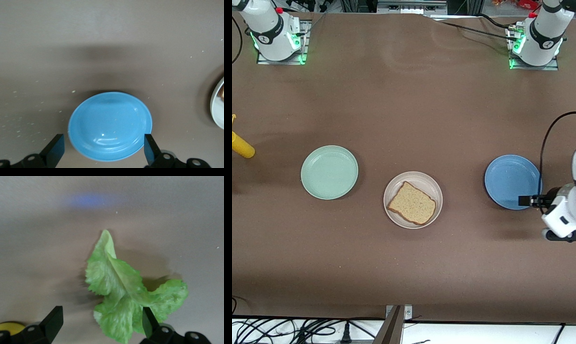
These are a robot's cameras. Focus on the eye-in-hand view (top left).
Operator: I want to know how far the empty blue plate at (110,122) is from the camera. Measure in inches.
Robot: It's 13.4 in away.
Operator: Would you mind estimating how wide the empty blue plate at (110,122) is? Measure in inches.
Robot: Maybe 7.9 in.
